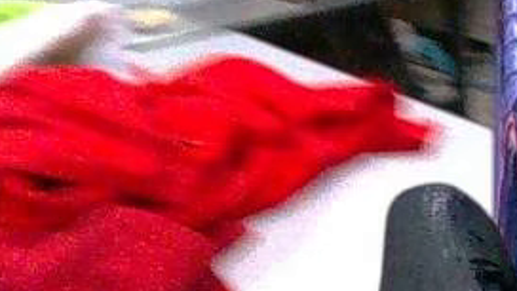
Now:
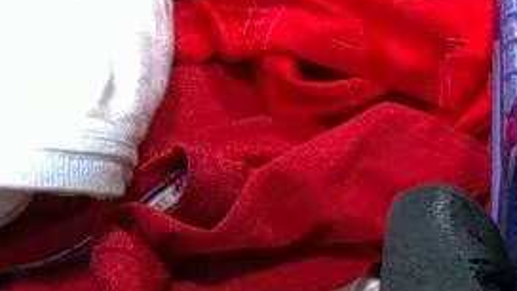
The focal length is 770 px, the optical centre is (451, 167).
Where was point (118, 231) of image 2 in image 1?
out of view
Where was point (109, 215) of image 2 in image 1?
out of view
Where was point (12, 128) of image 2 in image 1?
out of view
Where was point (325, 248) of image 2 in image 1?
out of view
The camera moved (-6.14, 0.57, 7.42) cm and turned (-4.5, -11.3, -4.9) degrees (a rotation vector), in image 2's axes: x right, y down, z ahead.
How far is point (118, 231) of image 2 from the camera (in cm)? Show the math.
In image 1: out of view, so can't triangulate
Depth ≈ 25.0 cm
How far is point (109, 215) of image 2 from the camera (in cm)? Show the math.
In image 1: out of view, so can't triangulate
Depth ≈ 25.3 cm
